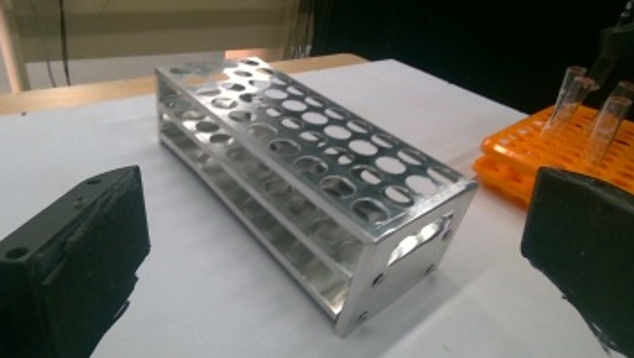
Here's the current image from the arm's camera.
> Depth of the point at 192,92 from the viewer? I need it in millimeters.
about 282 millimeters
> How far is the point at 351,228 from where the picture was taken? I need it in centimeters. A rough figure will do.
about 19 centimeters
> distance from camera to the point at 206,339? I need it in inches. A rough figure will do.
about 8 inches
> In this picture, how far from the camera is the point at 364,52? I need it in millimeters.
about 1566 millimeters
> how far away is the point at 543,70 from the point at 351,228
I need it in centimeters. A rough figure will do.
about 110 centimeters
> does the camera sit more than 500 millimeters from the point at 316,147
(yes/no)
no
